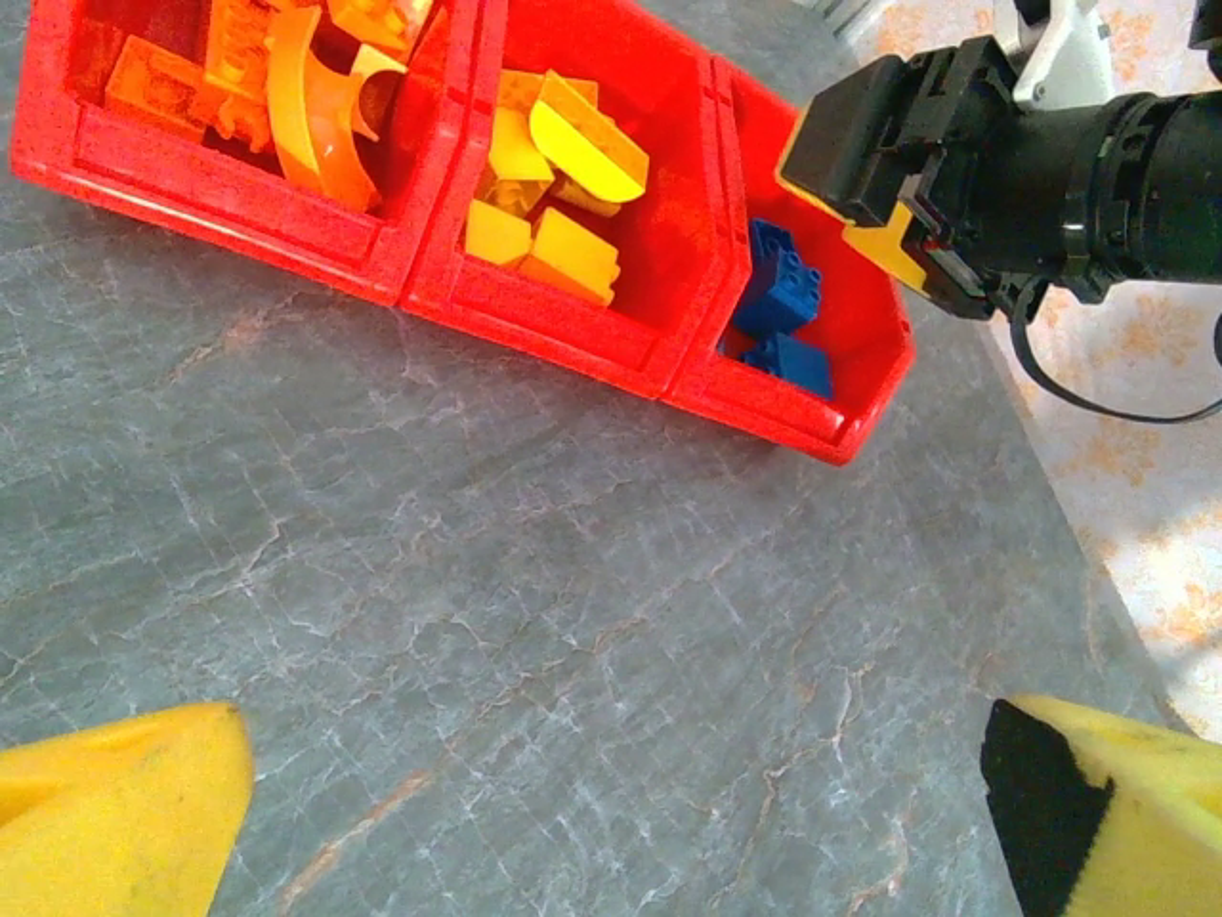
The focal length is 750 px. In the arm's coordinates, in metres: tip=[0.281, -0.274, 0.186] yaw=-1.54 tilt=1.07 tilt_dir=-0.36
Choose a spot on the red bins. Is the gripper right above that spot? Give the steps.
Red bins: pixel (571, 329)
Going straight down, the gripper lands at: (279, 810)
Offset right in the picture ≈ 0.070 m
Offset up in the picture ≈ 0.179 m
Picture right, in the arm's axes = (cos(yaw), sin(yaw)) = (cos(-1.54), sin(-1.54)) = (0.031, -1.000)
Picture up, in the arm's axes = (-sin(yaw), cos(yaw)) = (1.000, 0.031)
Move = offset right * picture right + offset up * picture up = 0.070 * (0.031, -1.000) + 0.179 * (1.000, 0.031) = (0.181, -0.064) m
Target = tip + move = (0.281, -0.274) + (0.181, -0.064) = (0.462, -0.338) m
Length of the move = sqrt(0.181^2 + (-0.064)^2) = 0.192 m
Lined up (within 0.02 m)? 0.192 >= 0.02, so no
